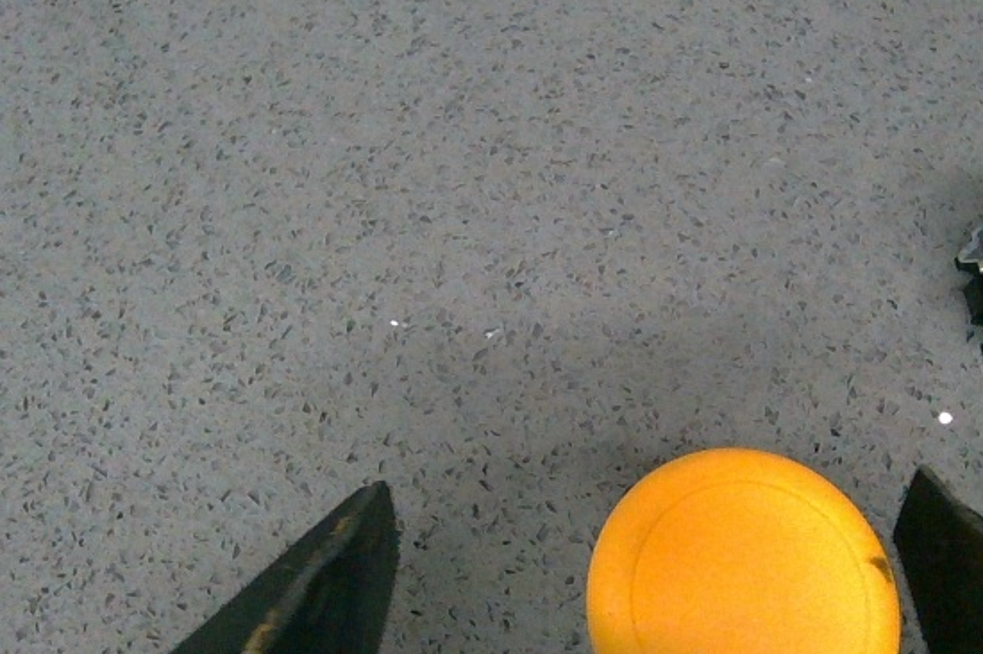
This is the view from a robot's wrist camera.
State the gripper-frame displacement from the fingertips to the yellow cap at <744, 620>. 1.0 centimeters to the right, 0.1 centimeters down and 2.3 centimeters back, relative to the hand.
